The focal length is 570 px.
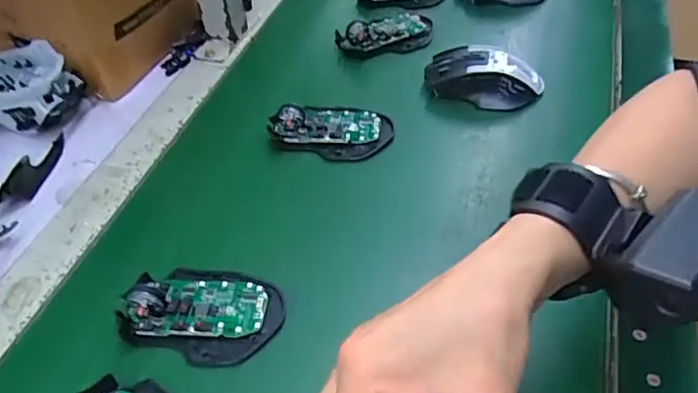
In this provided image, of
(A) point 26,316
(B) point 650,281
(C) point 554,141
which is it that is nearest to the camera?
(B) point 650,281

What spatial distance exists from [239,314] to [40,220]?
8.59 inches

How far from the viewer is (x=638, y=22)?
653 mm

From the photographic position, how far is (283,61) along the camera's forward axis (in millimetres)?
653

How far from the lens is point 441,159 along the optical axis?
52.1 cm

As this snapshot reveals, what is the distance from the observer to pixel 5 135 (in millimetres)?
565

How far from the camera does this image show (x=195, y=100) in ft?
1.958

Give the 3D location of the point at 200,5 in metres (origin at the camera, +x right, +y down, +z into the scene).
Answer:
(-0.166, -0.214, 0.640)

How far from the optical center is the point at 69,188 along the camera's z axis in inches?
20.43

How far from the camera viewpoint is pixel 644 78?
57.6 cm

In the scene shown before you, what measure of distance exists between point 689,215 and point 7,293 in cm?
46.3

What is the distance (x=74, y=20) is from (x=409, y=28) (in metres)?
0.351

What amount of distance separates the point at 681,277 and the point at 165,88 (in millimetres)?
533

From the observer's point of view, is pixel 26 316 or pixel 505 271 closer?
pixel 505 271

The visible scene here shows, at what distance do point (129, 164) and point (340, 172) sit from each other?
198 mm

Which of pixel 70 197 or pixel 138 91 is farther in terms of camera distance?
pixel 138 91

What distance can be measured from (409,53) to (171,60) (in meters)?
0.269

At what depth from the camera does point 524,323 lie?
0.230 meters

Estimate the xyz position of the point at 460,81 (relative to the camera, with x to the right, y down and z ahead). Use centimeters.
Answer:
(10.8, -11.1, 55.2)

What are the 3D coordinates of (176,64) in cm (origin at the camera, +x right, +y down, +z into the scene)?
(-19.5, -14.9, 64.4)

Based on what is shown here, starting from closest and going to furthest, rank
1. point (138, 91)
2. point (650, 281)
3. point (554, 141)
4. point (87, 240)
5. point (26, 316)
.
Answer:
point (650, 281), point (26, 316), point (87, 240), point (554, 141), point (138, 91)

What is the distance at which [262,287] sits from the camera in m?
0.421
